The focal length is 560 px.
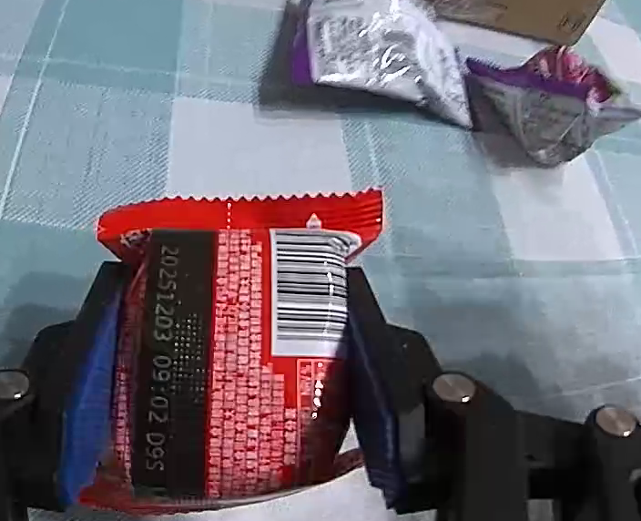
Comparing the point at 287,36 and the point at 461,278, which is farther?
the point at 287,36

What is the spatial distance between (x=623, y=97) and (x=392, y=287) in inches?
6.38

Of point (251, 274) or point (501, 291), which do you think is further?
point (501, 291)

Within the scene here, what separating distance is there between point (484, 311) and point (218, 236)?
0.540ft

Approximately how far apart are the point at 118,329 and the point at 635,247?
29.2 centimetres

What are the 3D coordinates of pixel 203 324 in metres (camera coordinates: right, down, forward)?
(-0.020, 0.011, 0.095)

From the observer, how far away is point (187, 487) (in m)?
0.089

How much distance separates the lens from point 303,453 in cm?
9.4

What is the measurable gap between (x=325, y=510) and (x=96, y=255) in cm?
12.5

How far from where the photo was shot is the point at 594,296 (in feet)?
0.861

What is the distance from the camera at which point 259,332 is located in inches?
3.83

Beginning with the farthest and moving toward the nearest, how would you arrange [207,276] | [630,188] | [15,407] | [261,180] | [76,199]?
[630,188]
[261,180]
[76,199]
[207,276]
[15,407]

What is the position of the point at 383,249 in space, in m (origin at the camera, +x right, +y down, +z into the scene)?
(0.027, -0.004, 0.240)

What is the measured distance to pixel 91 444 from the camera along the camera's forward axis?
7.8cm

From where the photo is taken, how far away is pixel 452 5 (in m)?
0.330

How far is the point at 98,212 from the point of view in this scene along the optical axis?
20.7cm

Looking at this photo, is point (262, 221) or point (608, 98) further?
point (608, 98)

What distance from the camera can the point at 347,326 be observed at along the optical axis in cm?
10.3

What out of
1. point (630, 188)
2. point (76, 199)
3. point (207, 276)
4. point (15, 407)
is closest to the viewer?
point (15, 407)

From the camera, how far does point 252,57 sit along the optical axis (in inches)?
10.75

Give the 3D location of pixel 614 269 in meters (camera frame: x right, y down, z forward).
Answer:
(0.159, 0.012, 0.276)

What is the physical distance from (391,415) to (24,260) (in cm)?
16.1

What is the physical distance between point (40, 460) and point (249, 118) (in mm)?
209
